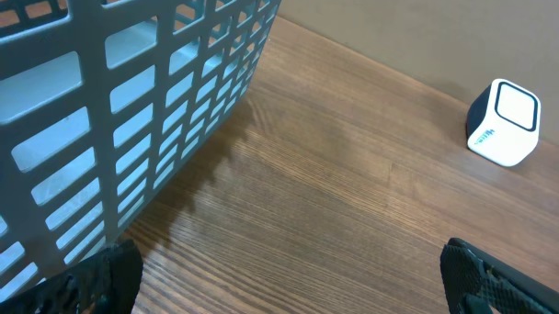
offset fingertips→the basket at column 130, row 58, gripper frame, all three axes
Answer:
About 2.4 inches to the left, 2.1 inches up and 1.8 inches forward.
